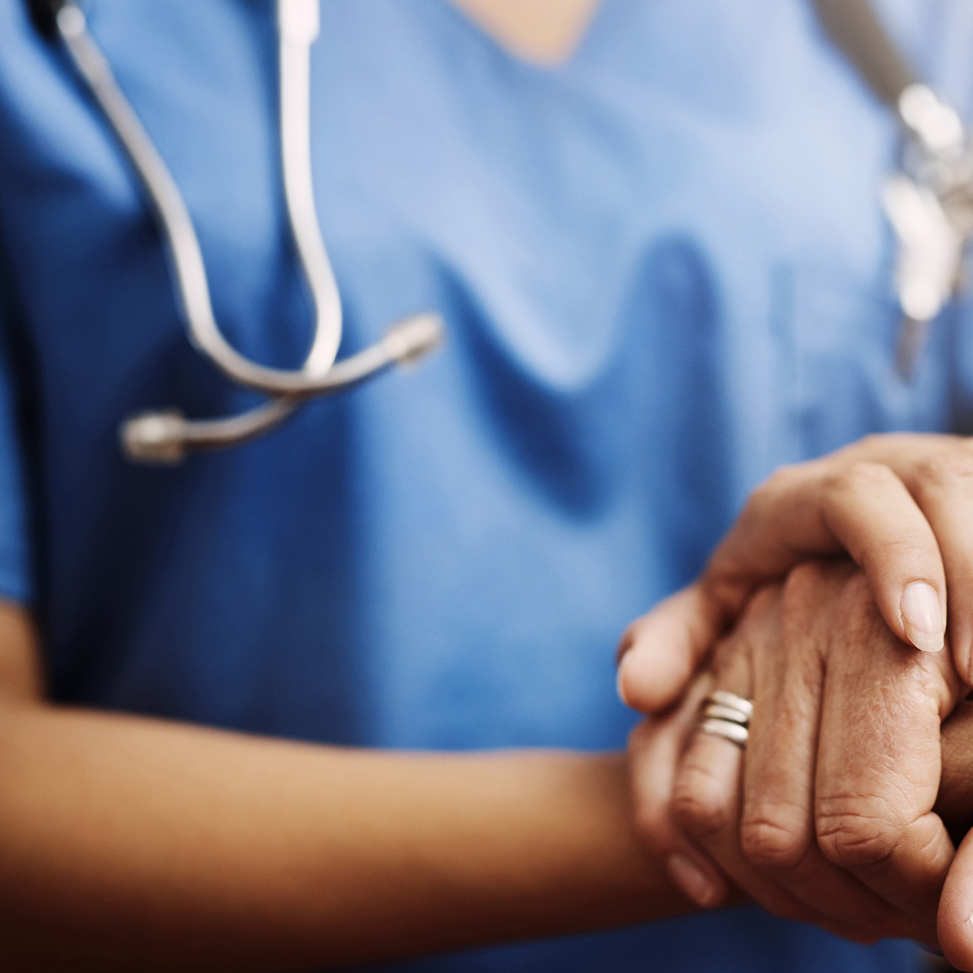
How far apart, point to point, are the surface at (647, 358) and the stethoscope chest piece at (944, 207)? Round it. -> 9cm
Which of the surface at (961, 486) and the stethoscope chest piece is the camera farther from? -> the stethoscope chest piece
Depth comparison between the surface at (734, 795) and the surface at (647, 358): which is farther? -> the surface at (647, 358)
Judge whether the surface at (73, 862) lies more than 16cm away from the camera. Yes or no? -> yes
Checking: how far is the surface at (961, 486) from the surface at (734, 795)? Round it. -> 7cm
